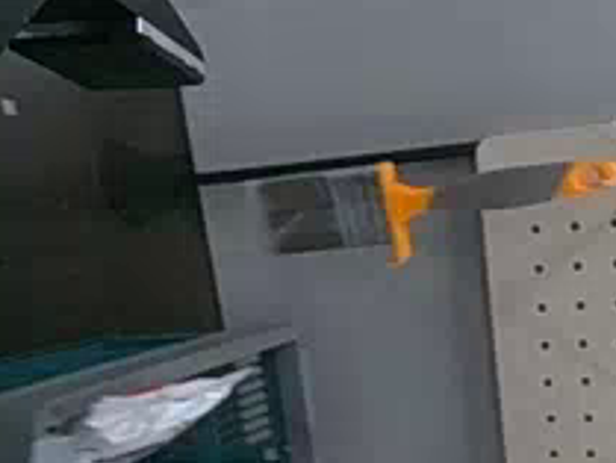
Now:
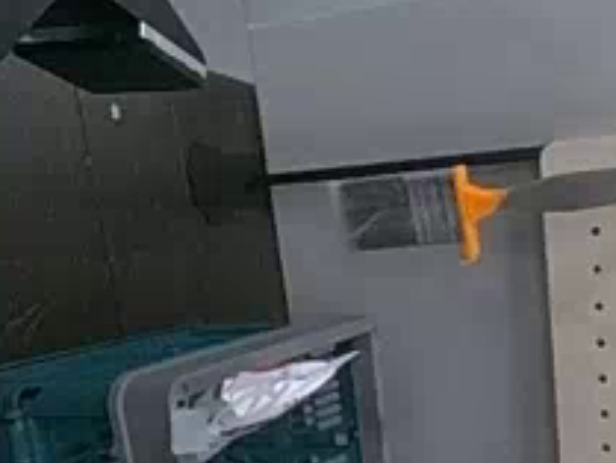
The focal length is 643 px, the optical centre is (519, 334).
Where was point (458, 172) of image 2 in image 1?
[383, 170]
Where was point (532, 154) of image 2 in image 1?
[465, 151]
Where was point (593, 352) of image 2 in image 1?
[537, 355]
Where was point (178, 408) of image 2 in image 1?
[46, 435]
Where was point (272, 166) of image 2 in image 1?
[200, 165]
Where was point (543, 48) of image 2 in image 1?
[479, 39]
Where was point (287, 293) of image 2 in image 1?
[220, 298]
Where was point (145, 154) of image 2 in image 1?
[49, 154]
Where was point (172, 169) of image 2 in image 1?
[82, 170]
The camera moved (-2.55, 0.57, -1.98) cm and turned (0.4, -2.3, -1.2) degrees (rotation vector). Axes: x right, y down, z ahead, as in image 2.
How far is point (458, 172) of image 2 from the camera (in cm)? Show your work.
In image 1: (383, 170)
Lens distortion: small
Corrected for the turn = (383, 170) rotated by (-0.4, 2.3, 1.2) degrees = (413, 173)
Disparity in x = 413 - 458 = -45 px
Pixels from centre = 413 - 519 = -106 px
Depth = (focal length * move right - pixels from centre * move ahead) / disparity = (643 * (-2.55) - (-106) * (-1.98)) / (-45) = (-1639.65 - 209.88) / (-45) = -1849.53 / (-45) = 41.1 cm
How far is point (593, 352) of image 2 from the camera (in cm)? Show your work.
In image 1: (537, 355)
Lens distortion: small
Corrected for the turn = (537, 355) rotated by (-0.4, 2.3, 1.2) degrees = (562, 360)
Disparity in x = 562 - 593 = -31 px
Pixels from centre = 562 - 519 = 43 px
Depth = (focal length * move right - pixels from centre * move ahead) / disparity = (643 * (-2.55) - 43 * (-1.98)) / (-31) = (-1639.65 - (-85.14)) / (-31) = -1554.51 / (-31) = 50.1 cm
